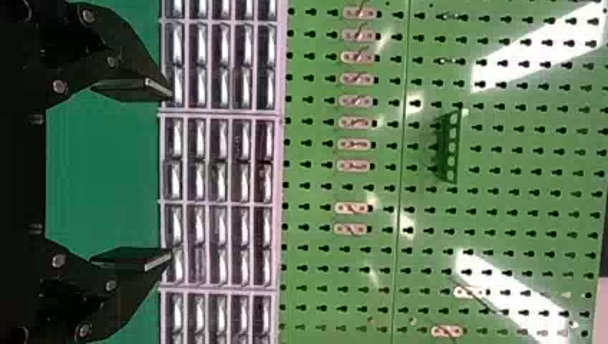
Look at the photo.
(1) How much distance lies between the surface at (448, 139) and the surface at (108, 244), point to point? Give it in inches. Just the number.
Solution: 26.8
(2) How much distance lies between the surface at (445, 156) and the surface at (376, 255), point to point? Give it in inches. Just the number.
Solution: 11.0
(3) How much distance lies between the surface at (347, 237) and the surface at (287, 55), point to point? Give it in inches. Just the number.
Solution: 17.8
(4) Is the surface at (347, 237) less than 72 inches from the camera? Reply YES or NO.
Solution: YES
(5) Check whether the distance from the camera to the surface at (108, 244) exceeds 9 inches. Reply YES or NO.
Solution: YES
